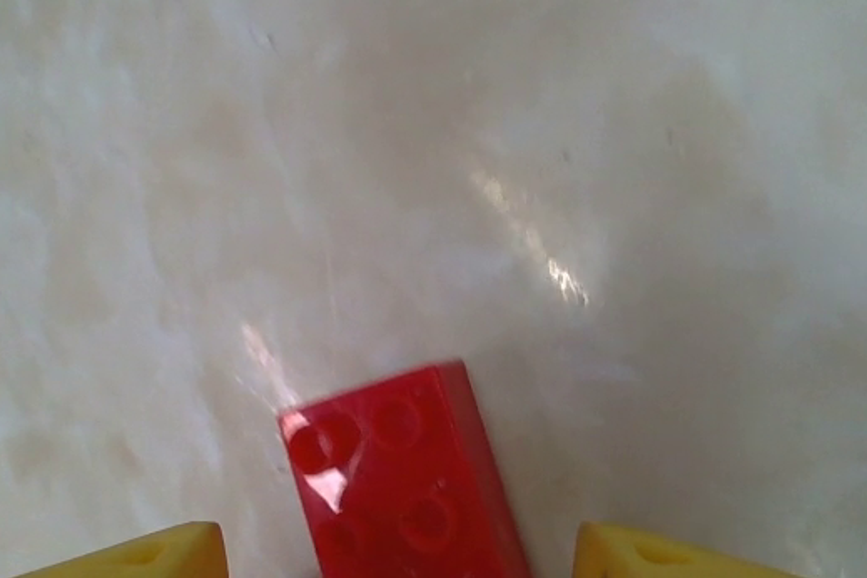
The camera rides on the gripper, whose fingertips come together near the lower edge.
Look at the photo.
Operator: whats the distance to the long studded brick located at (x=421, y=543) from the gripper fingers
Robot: Roughly 0.5 inches.
